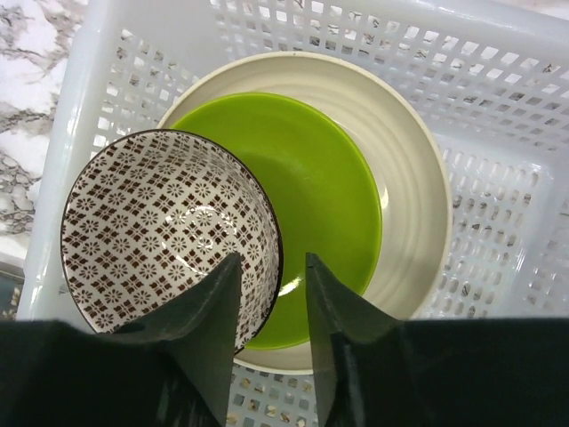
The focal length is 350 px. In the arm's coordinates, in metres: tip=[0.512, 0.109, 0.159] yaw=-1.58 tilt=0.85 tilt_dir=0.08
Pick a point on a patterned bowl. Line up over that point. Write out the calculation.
Patterned bowl: pixel (163, 204)
Spot straight below the gripper: (273, 260)
Gap right in the picture ≈ -0.074 m
Gap up in the picture ≈ 0.026 m
Picture right, in the arm's axes = (cos(yaw), sin(yaw)) = (cos(-1.58), sin(-1.58)) = (-0.009, -1.000)
Picture up, in the arm's axes = (-sin(yaw), cos(yaw)) = (1.000, -0.009)
Move = gap right · picture right + gap up · picture up = -0.074 · (-0.009, -1.000) + 0.026 · (1.000, -0.009) = (0.027, 0.074) m
New position = tip + move = (0.512, 0.109) + (0.027, 0.074) = (0.539, 0.183) m
Distance to move = √(0.027² + 0.074²) = 0.079 m
Lined up before the move (within 0.02 m)? 0.079 ≥ 0.02, so no
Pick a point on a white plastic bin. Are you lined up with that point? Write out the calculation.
White plastic bin: pixel (481, 67)
Spot straight below the gripper: (273, 260)
Gap right in the picture ≈ 0.114 m
Gap up in the picture ≈ 0.102 m
Picture right, in the arm's axes = (cos(yaw), sin(yaw)) = (cos(-1.58), sin(-1.58)) = (-0.009, -1.000)
Picture up, in the arm's axes = (-sin(yaw), cos(yaw)) = (1.000, -0.009)
Move = gap right · picture right + gap up · picture up = 0.114 · (-0.009, -1.000) + 0.102 · (1.000, -0.009) = (0.101, -0.115) m
New position = tip + move = (0.512, 0.109) + (0.101, -0.115) = (0.613, -0.006) m
Distance to move = √(0.101² + (-0.115)²) = 0.153 m
Lined up (within 0.02 m)? 0.153 ≥ 0.02, so no
